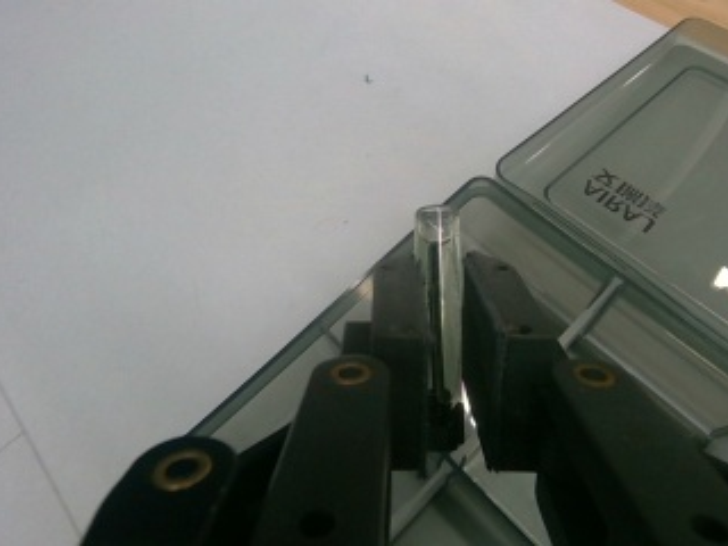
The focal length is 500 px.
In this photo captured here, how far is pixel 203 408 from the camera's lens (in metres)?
0.168

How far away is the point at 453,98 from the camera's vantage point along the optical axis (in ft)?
0.696

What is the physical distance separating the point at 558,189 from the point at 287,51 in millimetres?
147

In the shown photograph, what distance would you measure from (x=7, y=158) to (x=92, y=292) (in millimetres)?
91

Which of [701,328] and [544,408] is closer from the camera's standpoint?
[544,408]

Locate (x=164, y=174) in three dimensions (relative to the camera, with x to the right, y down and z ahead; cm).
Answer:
(-8.4, -4.2, 21.5)

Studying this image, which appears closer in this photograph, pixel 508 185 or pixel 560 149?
pixel 508 185

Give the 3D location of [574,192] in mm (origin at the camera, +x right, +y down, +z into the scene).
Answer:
(75, -29, 171)

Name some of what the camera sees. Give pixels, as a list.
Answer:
- thin clear tube [437,308]

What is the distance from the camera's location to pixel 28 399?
179 millimetres

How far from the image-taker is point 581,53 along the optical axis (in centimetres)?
21.5

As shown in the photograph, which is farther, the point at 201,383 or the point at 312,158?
the point at 312,158

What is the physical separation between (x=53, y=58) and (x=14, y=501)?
21.1 cm

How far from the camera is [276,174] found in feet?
0.680

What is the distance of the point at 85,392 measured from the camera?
17.7cm

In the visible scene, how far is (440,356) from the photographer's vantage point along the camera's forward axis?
9.0 centimetres

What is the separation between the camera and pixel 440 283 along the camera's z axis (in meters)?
0.091

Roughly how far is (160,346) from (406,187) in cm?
10.8
